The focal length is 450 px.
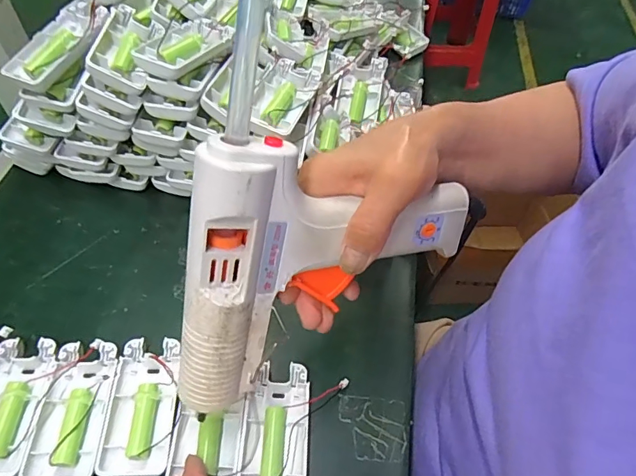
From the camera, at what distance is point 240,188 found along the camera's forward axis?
7.96 inches

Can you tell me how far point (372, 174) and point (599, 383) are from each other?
14.4 cm

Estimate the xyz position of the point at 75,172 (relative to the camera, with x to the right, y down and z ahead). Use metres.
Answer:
(-0.225, -0.060, 0.419)

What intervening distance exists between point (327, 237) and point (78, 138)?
0.276 metres

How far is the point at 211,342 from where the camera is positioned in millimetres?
245

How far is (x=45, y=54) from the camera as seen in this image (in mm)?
365

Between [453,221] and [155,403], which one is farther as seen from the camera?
[155,403]

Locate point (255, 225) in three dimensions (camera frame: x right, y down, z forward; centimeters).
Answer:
(-3.0, -0.6, 21.8)

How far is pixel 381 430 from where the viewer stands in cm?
32.2

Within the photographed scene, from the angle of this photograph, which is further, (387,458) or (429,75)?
(429,75)

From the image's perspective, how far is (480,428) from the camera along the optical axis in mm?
283

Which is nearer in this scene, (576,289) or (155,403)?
(576,289)

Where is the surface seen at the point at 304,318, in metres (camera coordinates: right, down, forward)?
(-0.008, 0.050, 0.279)

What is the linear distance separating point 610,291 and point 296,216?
15.0cm

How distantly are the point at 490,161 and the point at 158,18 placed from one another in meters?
0.318

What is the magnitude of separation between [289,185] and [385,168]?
0.051m

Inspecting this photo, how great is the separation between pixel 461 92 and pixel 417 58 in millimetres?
1614

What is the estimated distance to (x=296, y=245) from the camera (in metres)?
0.240

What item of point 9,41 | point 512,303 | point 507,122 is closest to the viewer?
point 512,303

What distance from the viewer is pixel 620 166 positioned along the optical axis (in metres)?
0.224

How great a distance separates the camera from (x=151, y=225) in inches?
16.67

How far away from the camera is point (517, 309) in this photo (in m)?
0.264

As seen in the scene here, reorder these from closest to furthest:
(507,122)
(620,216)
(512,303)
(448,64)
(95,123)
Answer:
(620,216) → (512,303) → (507,122) → (95,123) → (448,64)
